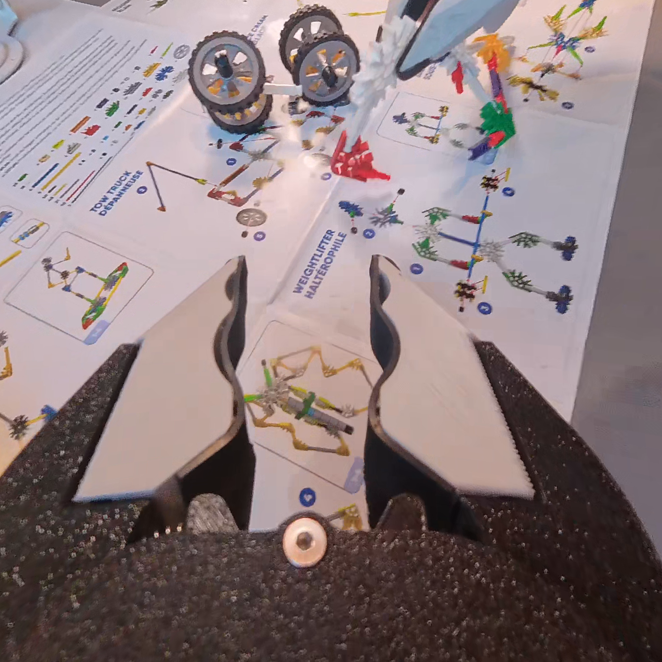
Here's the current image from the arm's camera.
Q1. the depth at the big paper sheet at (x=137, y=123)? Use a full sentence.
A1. The big paper sheet at (x=137, y=123) has a depth from the camera of 253 millimetres.

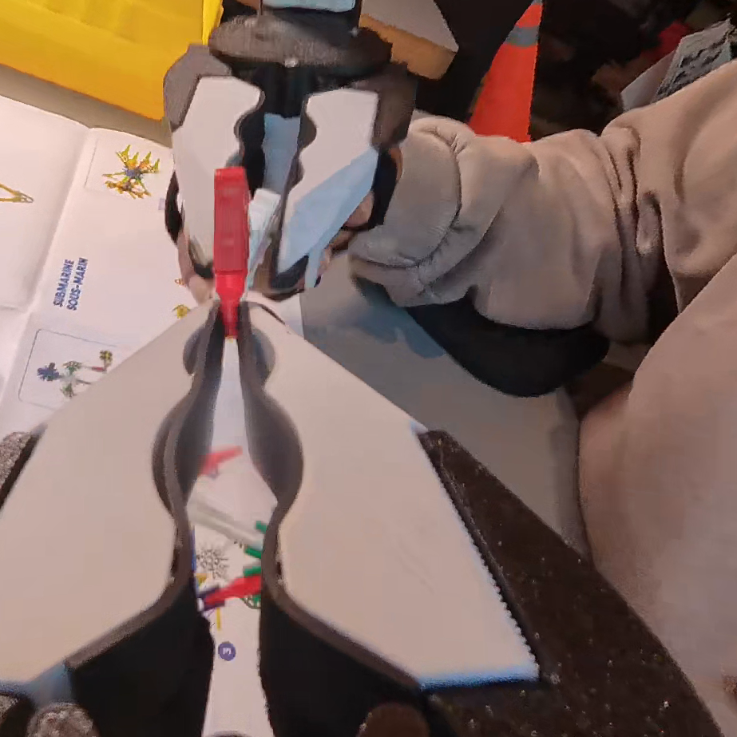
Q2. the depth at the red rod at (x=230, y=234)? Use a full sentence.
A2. The red rod at (x=230, y=234) has a depth from the camera of 138 millimetres.

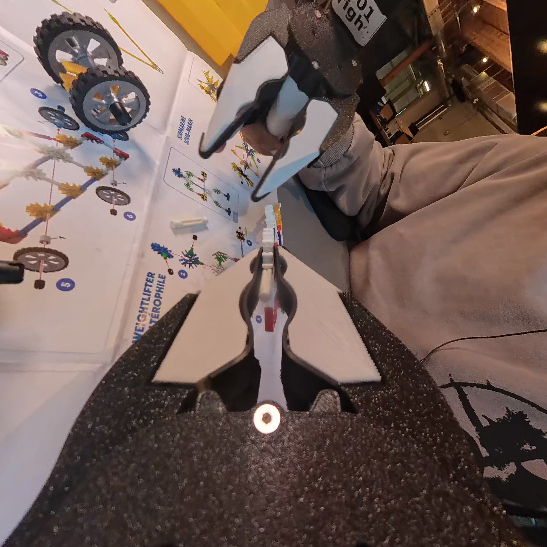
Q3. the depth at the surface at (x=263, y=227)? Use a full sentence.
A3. The surface at (x=263, y=227) has a depth from the camera of 257 millimetres.

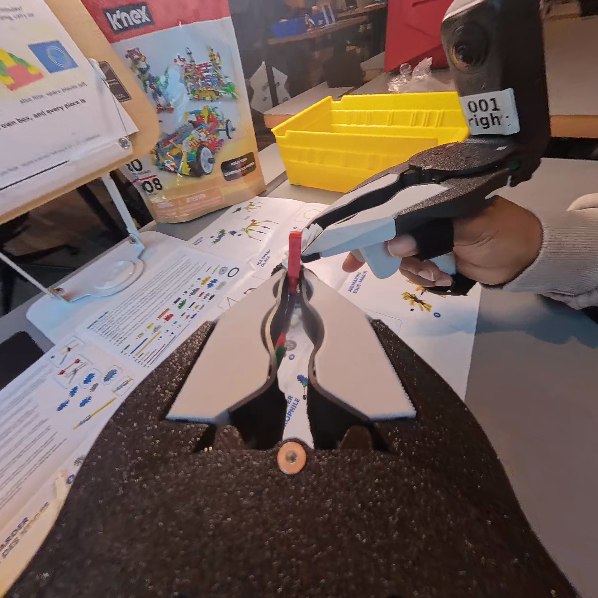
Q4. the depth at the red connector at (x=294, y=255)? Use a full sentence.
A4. The red connector at (x=294, y=255) has a depth from the camera of 128 millimetres.

